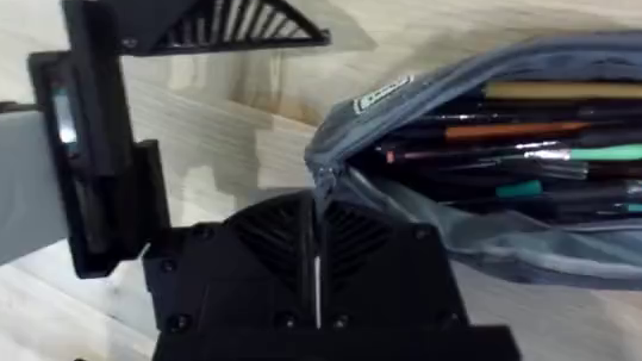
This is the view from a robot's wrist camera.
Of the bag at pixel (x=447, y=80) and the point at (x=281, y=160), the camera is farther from the point at (x=281, y=160).
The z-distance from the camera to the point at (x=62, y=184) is 18 centimeters.
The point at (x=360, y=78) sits 30 centimeters from the camera.
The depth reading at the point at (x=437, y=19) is 27 centimeters.
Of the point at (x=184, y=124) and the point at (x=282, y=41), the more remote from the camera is the point at (x=184, y=124).
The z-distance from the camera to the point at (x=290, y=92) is 31 centimeters.
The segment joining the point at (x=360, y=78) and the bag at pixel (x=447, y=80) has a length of 9 centimeters.
